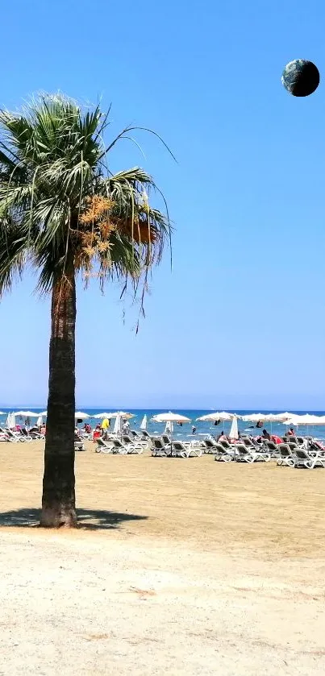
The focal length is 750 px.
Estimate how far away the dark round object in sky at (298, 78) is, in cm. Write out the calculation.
Edge pixels: (300, 58), (300, 97)
Actual size: about 27.5 cm
Size in the image = 97 - 58 = 39 px
Distance from the camera = focal length * actual size / size in the image = 750 * 27.5 / 39 = 528.8 cm
